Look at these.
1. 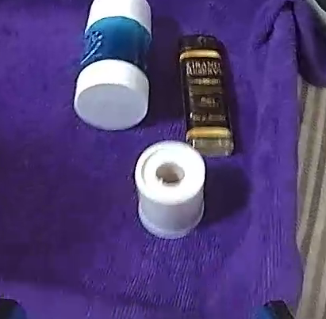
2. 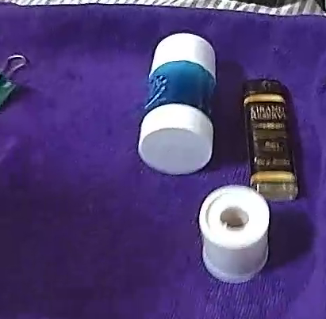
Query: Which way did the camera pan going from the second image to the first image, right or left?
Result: Right
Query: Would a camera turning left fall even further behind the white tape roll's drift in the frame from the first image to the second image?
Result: Yes
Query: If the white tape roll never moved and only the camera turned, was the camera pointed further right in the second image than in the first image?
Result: No
